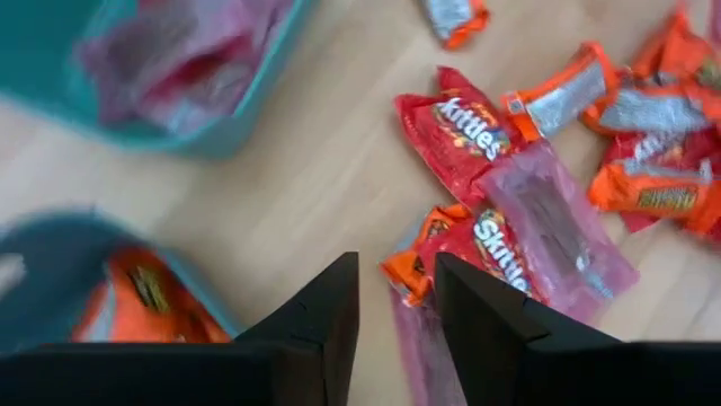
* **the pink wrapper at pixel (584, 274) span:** 11 cm.
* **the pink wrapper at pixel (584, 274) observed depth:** 23 cm.
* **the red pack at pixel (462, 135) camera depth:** 23 cm.
